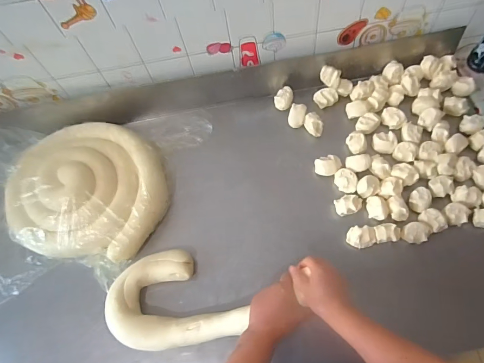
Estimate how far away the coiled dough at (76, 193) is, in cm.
78.1
